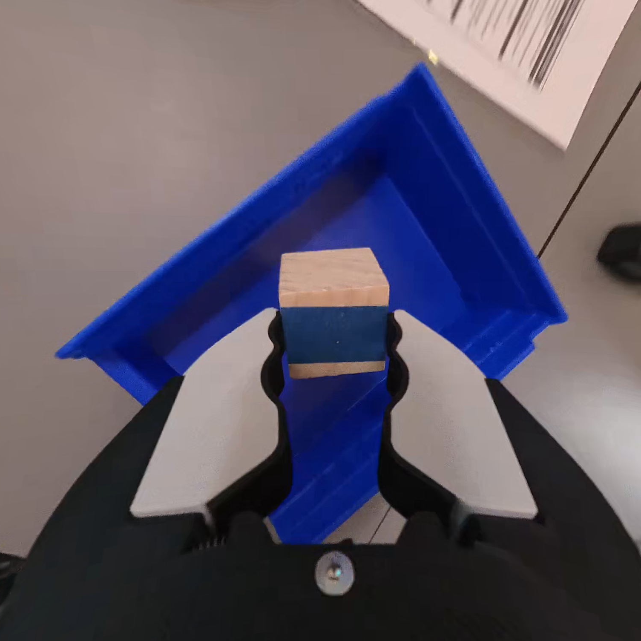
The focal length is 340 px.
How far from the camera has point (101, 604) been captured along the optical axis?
0.162 ft

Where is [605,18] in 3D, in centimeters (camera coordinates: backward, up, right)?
(-33.7, 29.6, 28.1)

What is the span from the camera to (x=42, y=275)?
0.285 metres

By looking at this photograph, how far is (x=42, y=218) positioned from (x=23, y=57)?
0.366ft

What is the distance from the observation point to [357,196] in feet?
1.048

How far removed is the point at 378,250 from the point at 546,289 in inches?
5.68

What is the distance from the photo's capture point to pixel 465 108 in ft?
1.074

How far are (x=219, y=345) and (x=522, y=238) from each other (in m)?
0.231

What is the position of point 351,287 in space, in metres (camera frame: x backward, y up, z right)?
(-0.118, 0.011, 0.011)

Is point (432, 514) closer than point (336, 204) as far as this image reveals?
Yes

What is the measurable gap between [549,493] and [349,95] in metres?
0.337

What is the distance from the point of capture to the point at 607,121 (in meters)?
0.358

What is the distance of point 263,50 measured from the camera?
291 mm

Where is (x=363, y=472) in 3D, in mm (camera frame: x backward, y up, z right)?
(-269, -122, 35)

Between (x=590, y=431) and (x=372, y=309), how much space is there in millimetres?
492

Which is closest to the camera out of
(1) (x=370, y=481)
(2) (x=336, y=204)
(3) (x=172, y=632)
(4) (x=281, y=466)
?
(3) (x=172, y=632)

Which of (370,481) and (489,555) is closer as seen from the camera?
(489,555)

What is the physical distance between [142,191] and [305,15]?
198mm

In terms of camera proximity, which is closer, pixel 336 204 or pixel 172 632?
pixel 172 632

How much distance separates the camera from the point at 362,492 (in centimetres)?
25.3

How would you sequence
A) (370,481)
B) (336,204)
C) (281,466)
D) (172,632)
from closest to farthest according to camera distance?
(172,632)
(281,466)
(370,481)
(336,204)

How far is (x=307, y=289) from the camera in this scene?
12.0 cm

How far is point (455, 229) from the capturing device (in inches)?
11.53
